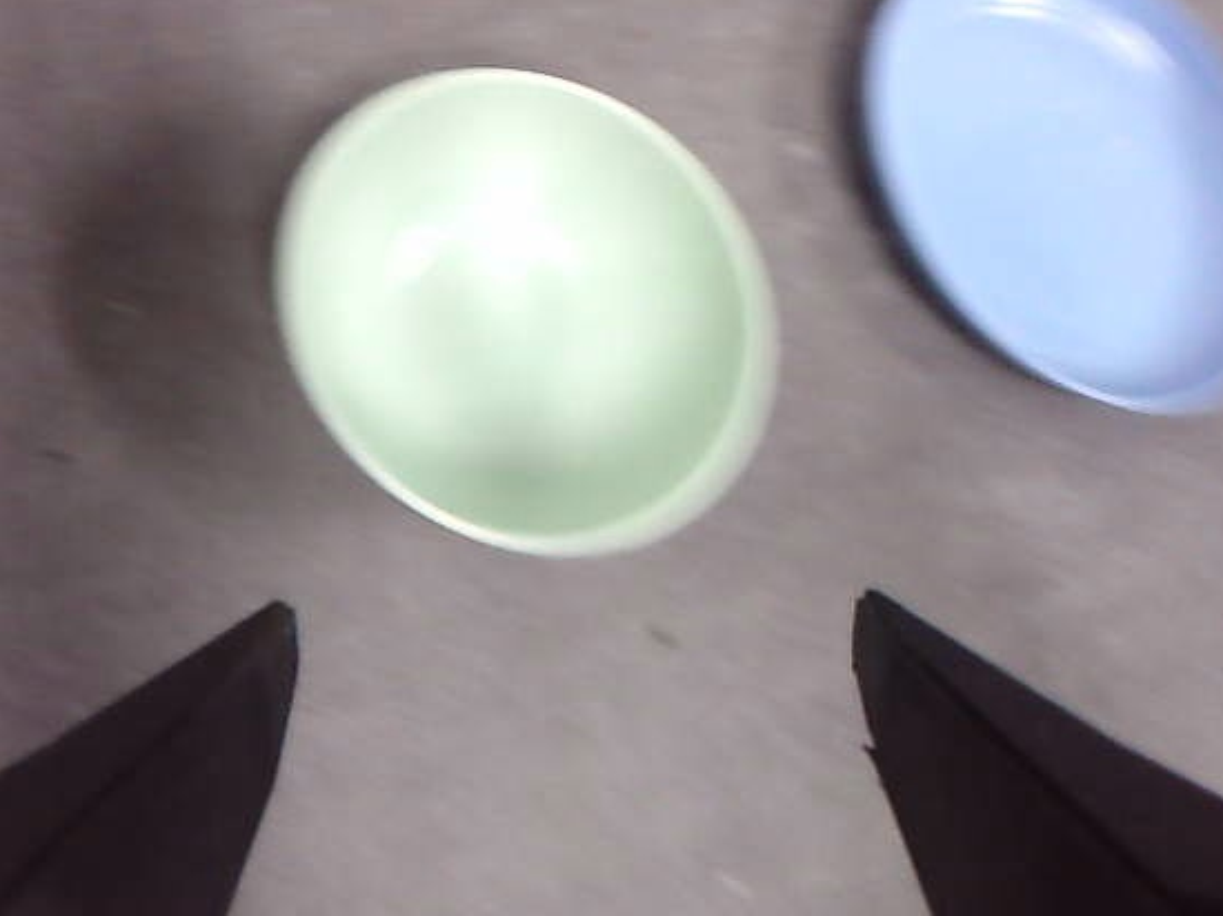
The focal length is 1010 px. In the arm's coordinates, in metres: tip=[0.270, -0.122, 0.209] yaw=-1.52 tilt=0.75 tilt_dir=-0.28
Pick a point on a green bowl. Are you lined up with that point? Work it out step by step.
Green bowl: at (525, 312)
Spot straight below the gripper: (401, 695)
Gap right in the image: about 0.032 m
Gap up in the image: about 0.119 m
Image right, in the arm's axes = (cos(yaw), sin(yaw)) = (cos(-1.52), sin(-1.52)) = (0.051, -0.999)
Image up, in the arm's axes = (-sin(yaw), cos(yaw)) = (0.999, 0.051)
Move = gap right * image right + gap up * image up = 0.032 * (0.051, -0.999) + 0.119 * (0.999, 0.051) = (0.121, -0.026) m
Target = tip + move = (0.270, -0.122) + (0.121, -0.026) = (0.391, -0.148) m
Distance to move = sqrt(0.121^2 + (-0.026)^2) = 0.124 m
Lined up (within 0.02 m)? 0.124 >= 0.02, so no
